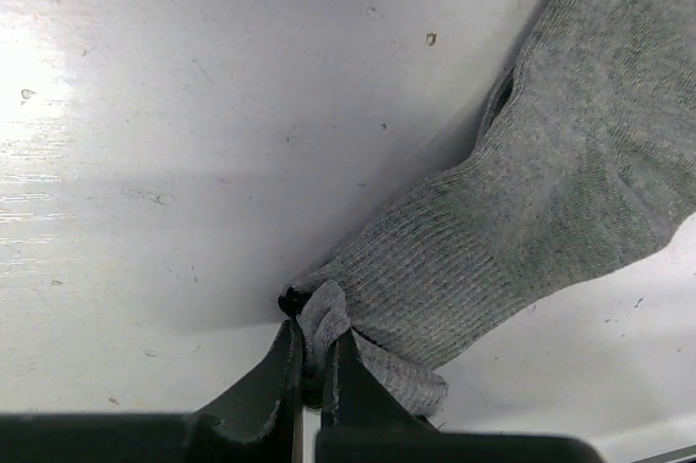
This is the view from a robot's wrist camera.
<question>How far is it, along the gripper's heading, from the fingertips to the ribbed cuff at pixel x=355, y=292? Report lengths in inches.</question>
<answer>0.4 in</answer>
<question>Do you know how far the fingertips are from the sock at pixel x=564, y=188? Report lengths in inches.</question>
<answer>3.4 in</answer>
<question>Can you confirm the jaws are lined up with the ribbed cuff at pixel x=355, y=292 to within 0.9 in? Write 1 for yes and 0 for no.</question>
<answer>1</answer>
